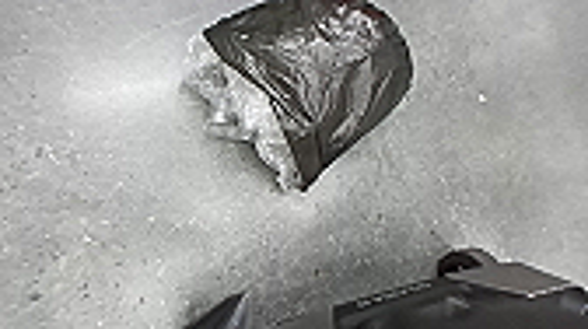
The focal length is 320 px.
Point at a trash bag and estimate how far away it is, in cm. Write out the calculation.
Location: (316, 50)
Edge pixels: (270, 99), (393, 26)
Apparent size = √((393 - 270)² + (99 - 26)²) = 143 px
Physical size ≈ 24.0 cm
Depth = focal length · physical size / apparent size = 320 · 24.0 / 143 = 53.7 cm
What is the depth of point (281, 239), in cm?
65.1
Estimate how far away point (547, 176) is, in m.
1.001
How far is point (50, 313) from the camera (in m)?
0.501
